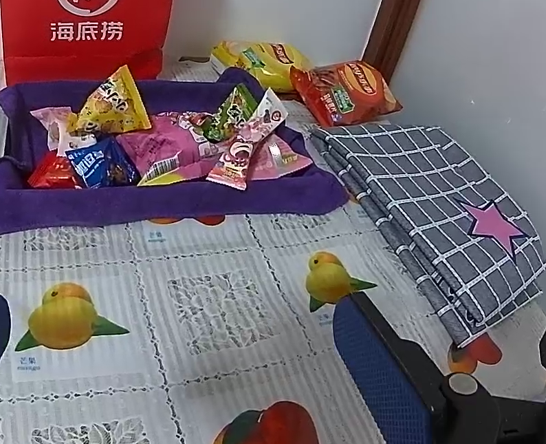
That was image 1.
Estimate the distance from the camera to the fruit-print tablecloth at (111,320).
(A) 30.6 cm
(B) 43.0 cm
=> (A) 30.6 cm
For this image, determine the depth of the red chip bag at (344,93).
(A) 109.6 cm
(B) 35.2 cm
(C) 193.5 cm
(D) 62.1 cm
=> (D) 62.1 cm
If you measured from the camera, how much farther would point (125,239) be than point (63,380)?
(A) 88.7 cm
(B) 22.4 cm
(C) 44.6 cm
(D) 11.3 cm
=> (D) 11.3 cm
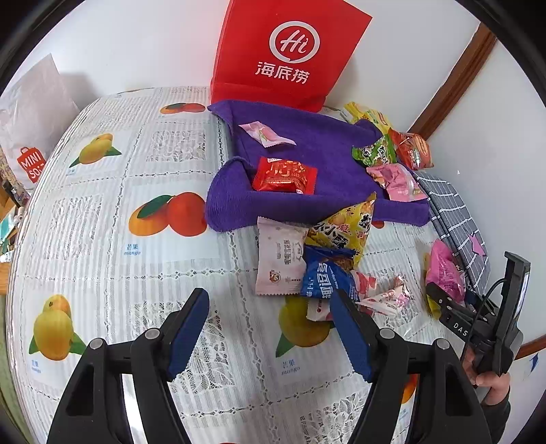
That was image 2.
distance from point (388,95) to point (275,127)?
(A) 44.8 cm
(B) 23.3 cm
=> (A) 44.8 cm
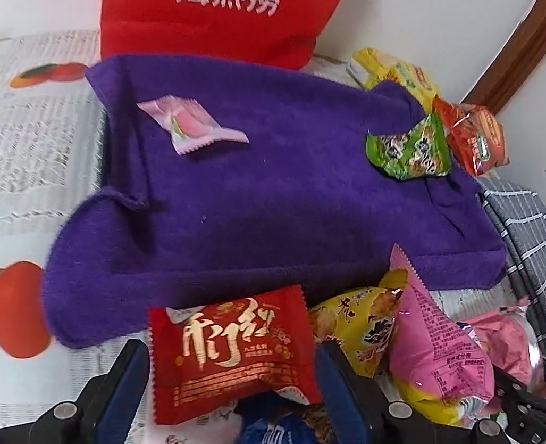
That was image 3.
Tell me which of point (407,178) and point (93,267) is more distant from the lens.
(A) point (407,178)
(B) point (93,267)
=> (A) point (407,178)
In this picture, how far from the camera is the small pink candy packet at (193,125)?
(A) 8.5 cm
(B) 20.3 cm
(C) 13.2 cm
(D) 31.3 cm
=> (B) 20.3 cm
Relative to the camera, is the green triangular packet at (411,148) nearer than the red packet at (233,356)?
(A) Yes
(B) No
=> (B) No
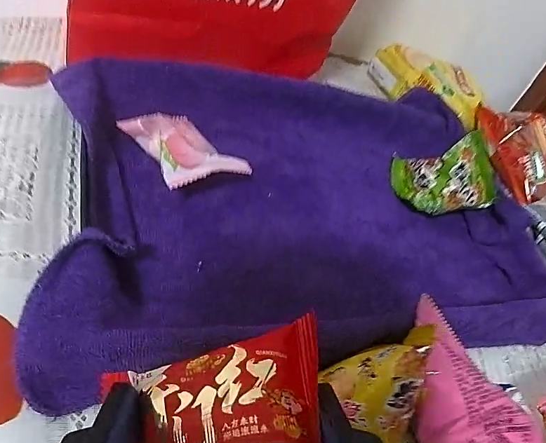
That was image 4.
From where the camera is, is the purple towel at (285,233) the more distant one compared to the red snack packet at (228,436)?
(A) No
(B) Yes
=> (B) Yes
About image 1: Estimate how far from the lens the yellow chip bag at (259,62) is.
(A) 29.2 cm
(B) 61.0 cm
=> (B) 61.0 cm
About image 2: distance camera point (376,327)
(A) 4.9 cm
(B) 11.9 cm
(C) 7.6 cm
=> (C) 7.6 cm
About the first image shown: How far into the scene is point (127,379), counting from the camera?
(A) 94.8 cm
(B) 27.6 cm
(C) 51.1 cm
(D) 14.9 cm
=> (B) 27.6 cm
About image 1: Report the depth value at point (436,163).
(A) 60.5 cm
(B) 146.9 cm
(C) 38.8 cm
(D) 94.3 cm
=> (A) 60.5 cm
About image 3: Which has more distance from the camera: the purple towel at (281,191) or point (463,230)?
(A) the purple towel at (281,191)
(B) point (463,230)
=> (B) point (463,230)
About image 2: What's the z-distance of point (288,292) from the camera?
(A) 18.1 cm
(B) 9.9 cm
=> (A) 18.1 cm
